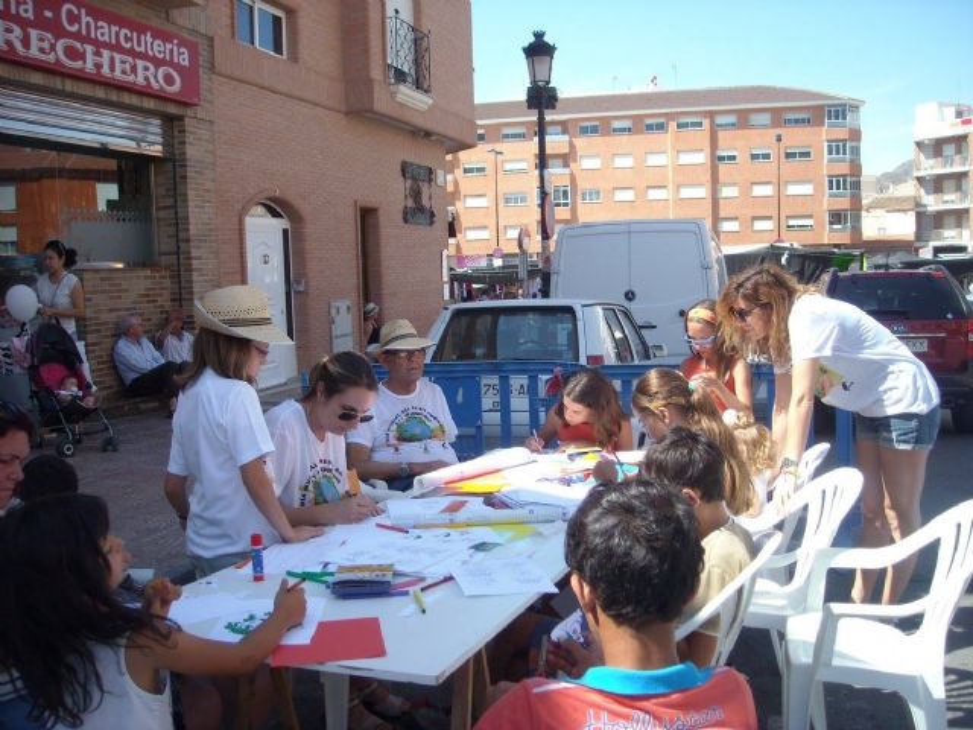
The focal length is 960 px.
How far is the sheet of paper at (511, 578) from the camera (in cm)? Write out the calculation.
Endpoints: (453, 577), (547, 574)
Real span ≈ 30.7 cm
Span in pixels = √((547 - 453)² + (577 - 574)²) = 94 px
Distance = focal length × real span / span in pixels = 960 × 30.7 / 94 = 313.5 cm
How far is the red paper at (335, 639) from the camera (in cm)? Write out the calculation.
Endpoints: (269, 659), (385, 645)
Real span ≈ 31.6 cm
Span in pixels = √((385 - 269)² + (659 - 645)²) = 117 px
Distance = focal length × real span / span in pixels = 960 × 31.6 / 117 = 259.3 cm
